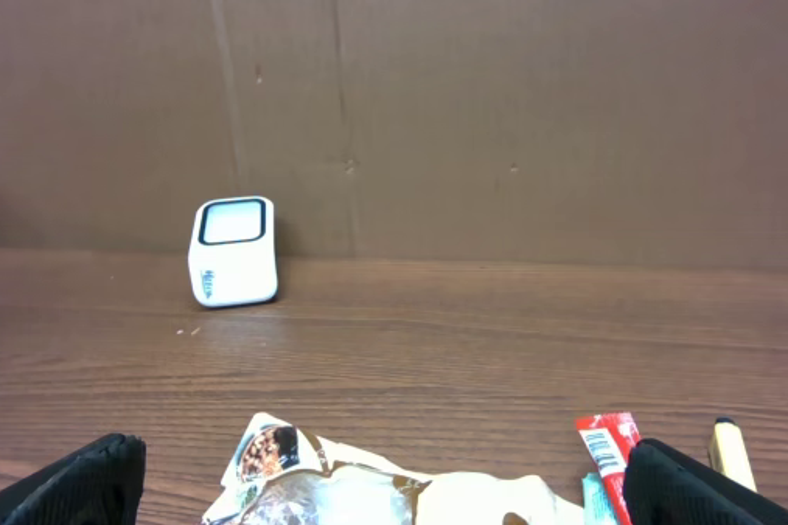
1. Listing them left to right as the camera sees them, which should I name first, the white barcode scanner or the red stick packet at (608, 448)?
the white barcode scanner
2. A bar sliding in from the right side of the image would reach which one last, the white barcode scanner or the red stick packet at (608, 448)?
the white barcode scanner
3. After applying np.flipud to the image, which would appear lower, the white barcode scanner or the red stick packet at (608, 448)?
the white barcode scanner
